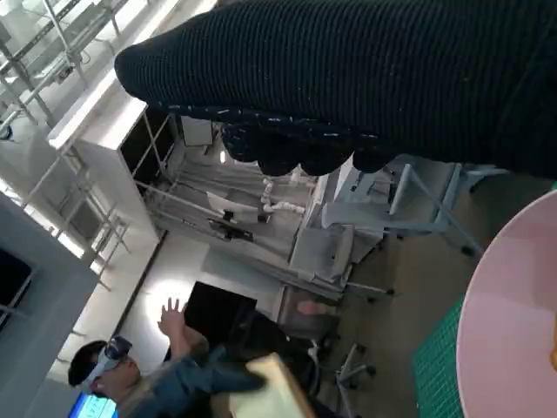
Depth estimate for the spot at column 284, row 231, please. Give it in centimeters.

~460.1 centimeters

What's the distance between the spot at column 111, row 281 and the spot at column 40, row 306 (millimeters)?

~1270 millimeters

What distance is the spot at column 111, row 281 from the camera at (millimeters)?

~4260 millimeters

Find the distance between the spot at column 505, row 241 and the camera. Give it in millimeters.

~287 millimeters

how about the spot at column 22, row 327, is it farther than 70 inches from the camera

yes

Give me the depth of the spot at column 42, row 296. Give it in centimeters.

~303.0 centimeters

